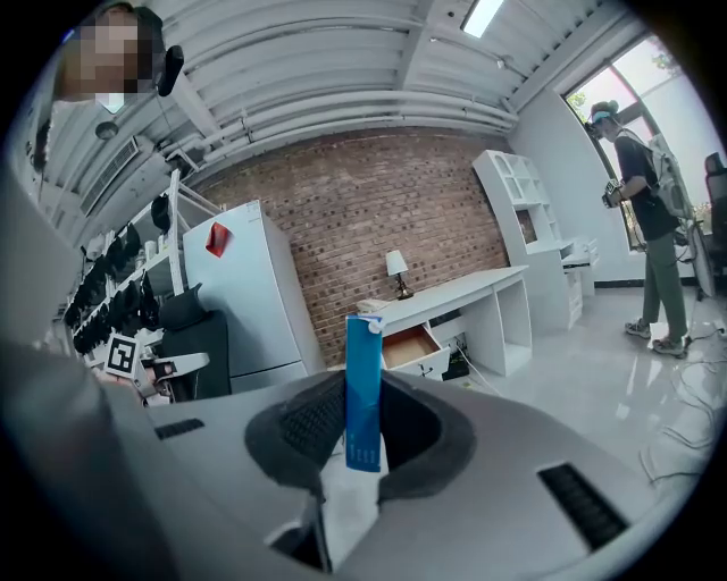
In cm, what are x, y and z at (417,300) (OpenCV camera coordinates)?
(36.6, 8.7, 112.2)

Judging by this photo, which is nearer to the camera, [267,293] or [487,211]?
[267,293]

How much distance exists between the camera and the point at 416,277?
1464mm

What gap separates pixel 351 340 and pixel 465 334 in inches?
64.36

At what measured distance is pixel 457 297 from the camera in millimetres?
884

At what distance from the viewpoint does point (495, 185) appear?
4.425 ft

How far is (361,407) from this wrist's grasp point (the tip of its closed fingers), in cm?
2.6

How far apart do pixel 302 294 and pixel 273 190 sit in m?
1.00

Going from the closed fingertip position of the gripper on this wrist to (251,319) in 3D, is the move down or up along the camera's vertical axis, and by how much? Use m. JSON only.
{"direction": "down", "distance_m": 0.100}

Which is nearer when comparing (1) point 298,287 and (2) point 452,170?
(1) point 298,287

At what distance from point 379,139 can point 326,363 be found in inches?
88.51

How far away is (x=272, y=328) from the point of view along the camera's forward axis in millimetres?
739

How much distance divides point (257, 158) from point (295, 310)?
1608 millimetres

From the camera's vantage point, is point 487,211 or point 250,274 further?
point 487,211

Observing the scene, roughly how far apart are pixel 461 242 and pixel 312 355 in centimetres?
163.5

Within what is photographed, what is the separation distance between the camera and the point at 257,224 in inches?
29.23

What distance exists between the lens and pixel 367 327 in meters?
0.10

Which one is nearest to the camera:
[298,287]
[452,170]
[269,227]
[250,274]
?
[250,274]

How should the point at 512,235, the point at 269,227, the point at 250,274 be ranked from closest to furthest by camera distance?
the point at 250,274
the point at 269,227
the point at 512,235

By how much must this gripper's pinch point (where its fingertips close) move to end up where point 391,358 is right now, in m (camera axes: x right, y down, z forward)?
(0.163, 0.339, 0.795)

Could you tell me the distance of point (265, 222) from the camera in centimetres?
79.0

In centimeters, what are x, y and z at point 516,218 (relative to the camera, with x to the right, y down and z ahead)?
(149.7, -67.3, 128.0)

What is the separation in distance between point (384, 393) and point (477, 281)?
4.117ft

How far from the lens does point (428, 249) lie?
1.48 metres

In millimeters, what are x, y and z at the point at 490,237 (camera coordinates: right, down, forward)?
(1372, -535, 1570)

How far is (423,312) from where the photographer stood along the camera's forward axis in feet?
2.81

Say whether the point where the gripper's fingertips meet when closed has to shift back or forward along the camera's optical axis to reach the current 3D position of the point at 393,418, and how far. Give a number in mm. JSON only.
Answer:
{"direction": "back", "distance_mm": 23}
